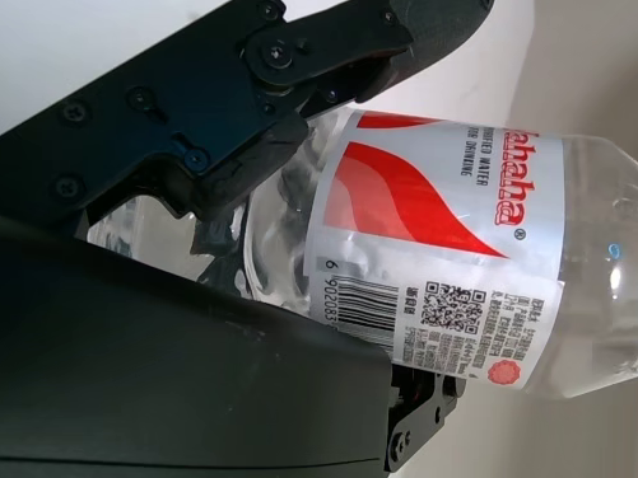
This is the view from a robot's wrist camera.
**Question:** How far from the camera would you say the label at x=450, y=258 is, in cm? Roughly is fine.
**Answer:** 9cm

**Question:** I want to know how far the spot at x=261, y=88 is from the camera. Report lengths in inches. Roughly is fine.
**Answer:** 3in

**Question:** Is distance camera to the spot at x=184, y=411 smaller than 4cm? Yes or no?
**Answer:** no

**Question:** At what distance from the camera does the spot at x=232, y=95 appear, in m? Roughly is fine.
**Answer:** 0.08m

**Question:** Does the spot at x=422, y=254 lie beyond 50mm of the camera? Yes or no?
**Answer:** yes

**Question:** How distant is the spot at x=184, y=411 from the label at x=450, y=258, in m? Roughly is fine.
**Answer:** 0.05m

